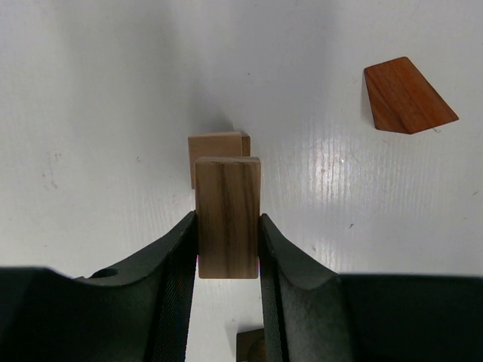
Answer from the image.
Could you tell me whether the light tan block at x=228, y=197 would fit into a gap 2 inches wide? Yes
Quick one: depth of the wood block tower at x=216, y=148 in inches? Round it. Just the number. 6
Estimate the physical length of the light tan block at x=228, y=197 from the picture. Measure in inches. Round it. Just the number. 2
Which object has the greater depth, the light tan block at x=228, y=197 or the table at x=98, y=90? table
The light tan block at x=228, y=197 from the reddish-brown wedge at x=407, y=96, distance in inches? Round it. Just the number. 5
